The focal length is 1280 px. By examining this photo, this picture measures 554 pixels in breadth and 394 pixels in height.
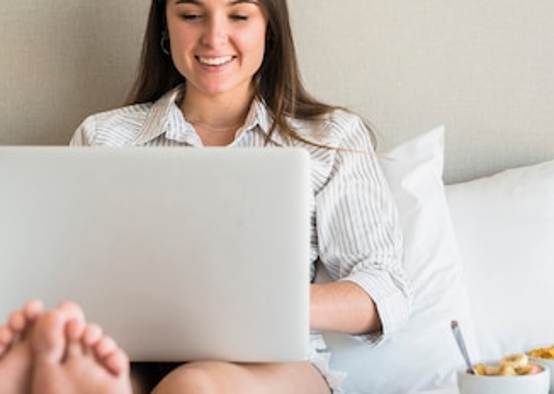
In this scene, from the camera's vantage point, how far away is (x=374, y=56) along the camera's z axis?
268 centimetres

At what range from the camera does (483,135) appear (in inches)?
106

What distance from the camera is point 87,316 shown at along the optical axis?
1632 mm

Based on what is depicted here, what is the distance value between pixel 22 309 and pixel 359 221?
3.02 feet

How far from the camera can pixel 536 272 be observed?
7.91ft

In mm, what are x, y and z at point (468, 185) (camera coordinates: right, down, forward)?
(379, -22, 2571)

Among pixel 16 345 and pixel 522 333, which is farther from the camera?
pixel 522 333

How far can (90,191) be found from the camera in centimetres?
158

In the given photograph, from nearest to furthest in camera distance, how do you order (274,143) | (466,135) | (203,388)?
(203,388) < (274,143) < (466,135)

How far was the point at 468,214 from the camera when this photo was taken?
2.50 meters

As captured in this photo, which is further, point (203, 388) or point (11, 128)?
point (11, 128)

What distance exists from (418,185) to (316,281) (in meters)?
0.29

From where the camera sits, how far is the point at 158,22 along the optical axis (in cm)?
243

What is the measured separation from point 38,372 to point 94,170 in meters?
0.31

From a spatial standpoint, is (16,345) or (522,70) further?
(522,70)

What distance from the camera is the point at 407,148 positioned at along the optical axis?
2.49 m

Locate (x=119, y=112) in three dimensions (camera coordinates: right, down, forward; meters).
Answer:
(-0.30, -0.16, 2.40)

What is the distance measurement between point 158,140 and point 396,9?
2.10ft

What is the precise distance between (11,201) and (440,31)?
1328 mm

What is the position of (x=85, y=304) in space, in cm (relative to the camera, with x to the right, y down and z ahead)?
(-24, 14, 162)

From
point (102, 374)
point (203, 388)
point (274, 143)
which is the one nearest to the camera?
point (102, 374)

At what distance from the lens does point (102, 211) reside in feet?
5.20

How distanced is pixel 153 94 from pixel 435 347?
72 cm
